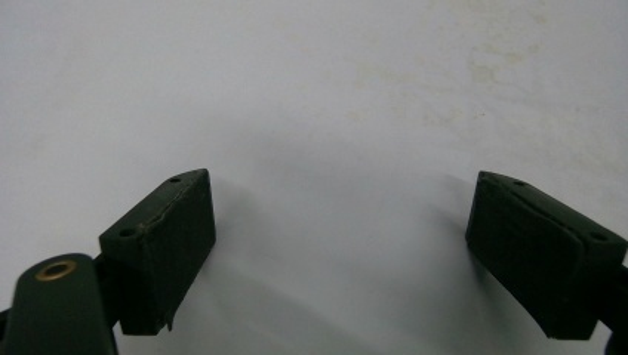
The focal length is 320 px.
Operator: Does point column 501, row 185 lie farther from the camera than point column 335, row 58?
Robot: No.
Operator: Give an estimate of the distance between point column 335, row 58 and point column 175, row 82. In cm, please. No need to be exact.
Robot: 7 centimeters.
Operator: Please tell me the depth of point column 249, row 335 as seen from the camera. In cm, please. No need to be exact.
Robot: 9 centimeters.
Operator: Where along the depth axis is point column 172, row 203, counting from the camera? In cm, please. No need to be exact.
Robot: 7 centimeters.
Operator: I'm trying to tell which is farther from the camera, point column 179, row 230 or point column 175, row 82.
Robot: Point column 175, row 82.
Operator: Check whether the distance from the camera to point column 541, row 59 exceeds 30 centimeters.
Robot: No.
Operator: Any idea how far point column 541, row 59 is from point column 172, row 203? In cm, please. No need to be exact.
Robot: 16 centimeters.
